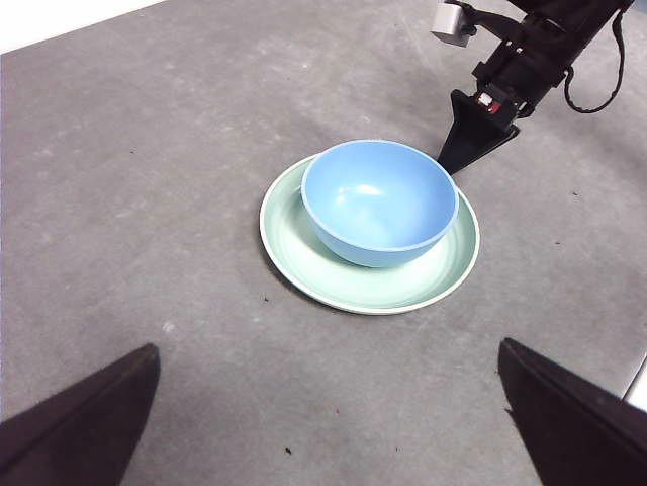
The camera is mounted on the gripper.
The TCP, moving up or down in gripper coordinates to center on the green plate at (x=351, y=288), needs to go 10.3 cm down.
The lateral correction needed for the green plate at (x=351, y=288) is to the right.
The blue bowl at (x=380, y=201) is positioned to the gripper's right.
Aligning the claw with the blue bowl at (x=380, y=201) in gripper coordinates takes 4.9 cm right and 5.1 cm down.
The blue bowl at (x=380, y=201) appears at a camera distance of 46.0 cm.
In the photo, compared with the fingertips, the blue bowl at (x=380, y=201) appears higher.
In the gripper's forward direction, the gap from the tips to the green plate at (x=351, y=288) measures 25.2 cm.
